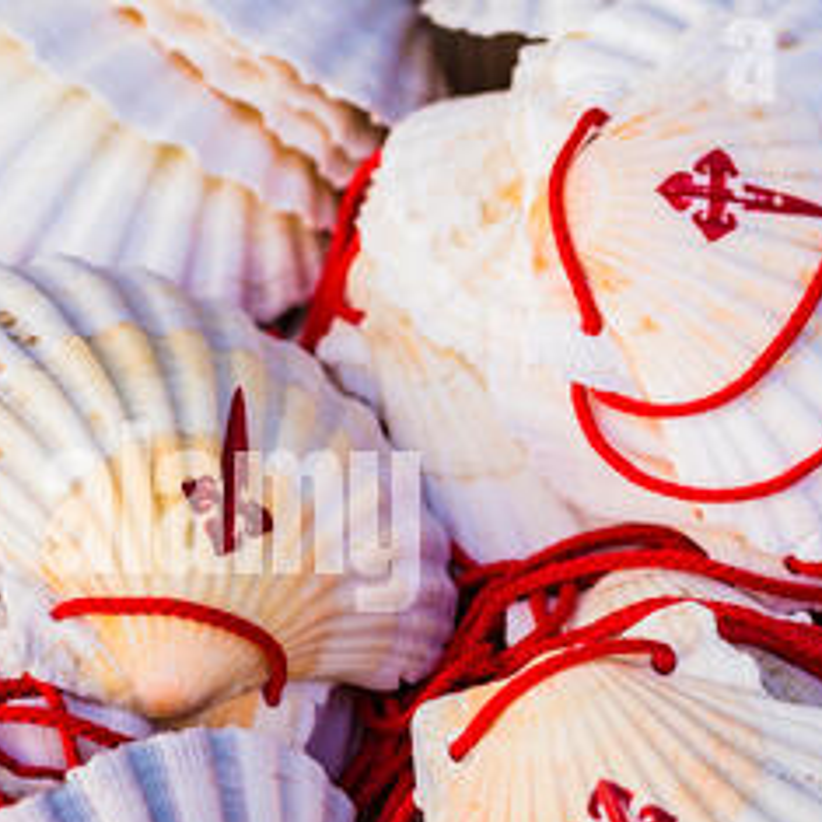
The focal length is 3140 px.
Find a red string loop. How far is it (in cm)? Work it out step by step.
Position in the image: (190, 617)
Edge pixels: (61, 603), (285, 659)
Size in the image = √((285 - 61)² + (659 - 603)²) = 231 px
Physical size ≈ 4.4 cm
Depth = focal length × physical size / size in the image = 3140 × 4.4 / 231 = 59.8 cm
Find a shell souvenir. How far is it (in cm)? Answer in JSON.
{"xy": [162, 484], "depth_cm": 59.9}
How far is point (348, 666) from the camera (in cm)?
62.0
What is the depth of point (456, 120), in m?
0.652
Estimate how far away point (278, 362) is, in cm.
63.6
